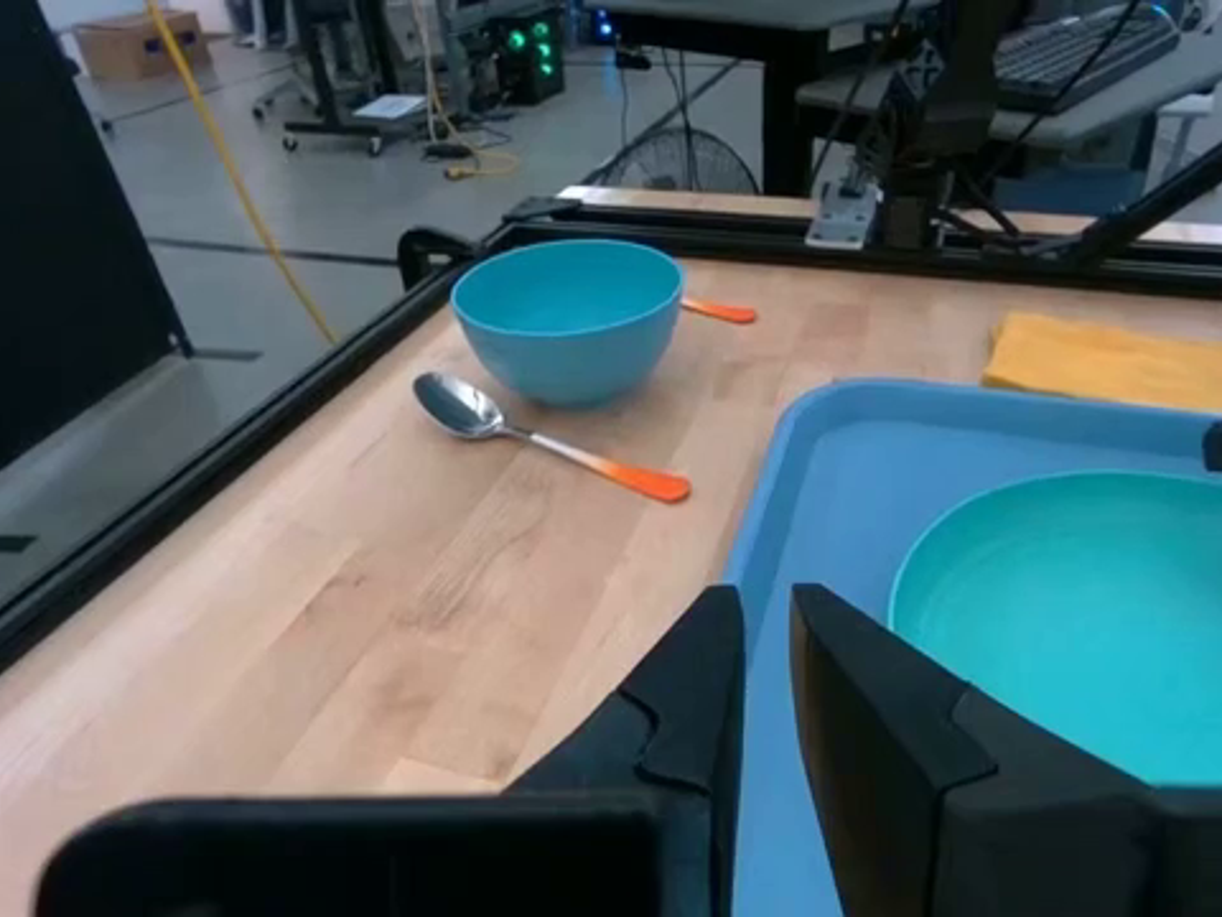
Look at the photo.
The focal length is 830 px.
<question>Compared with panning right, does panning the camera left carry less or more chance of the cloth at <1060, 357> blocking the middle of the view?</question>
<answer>Less</answer>
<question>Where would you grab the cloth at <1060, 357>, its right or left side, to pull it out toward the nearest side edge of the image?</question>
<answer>Right</answer>
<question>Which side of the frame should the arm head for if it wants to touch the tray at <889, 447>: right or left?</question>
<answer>Right</answer>
